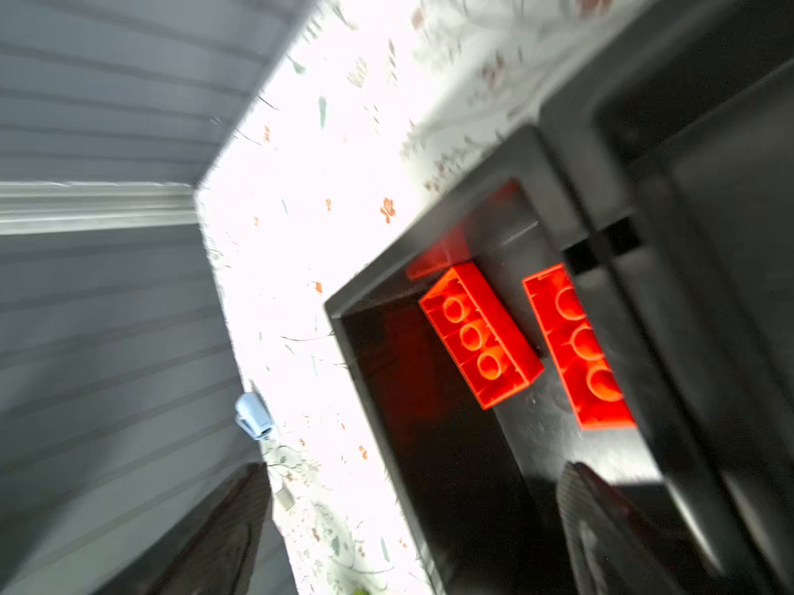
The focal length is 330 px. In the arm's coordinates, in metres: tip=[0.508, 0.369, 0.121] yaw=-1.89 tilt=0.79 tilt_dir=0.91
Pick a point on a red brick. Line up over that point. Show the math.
Red brick: at (480, 334)
Going straight down, the gripper lands at: (560, 366)
Offset right in the picture ≈ -0.033 m
Offset up in the picture ≈ 0.013 m
Picture right, in the arm's axes = (cos(yaw), sin(yaw)) = (cos(-1.89), sin(-1.89)) = (-0.314, -0.949)
Picture up, in the arm's axes = (-sin(yaw), cos(yaw)) = (0.949, -0.314)
Move = offset right · picture right + offset up · picture up = -0.033 · (-0.314, -0.949) + 0.013 · (0.949, -0.314) = (0.023, 0.027) m
New position = tip + move = (0.508, 0.369) + (0.023, 0.027) = (0.531, 0.396) m
Distance to move = √(0.023² + 0.027²) = 0.035 m
Lined up before moving (within 0.02 m)? 0.035 ≥ 0.02, so no
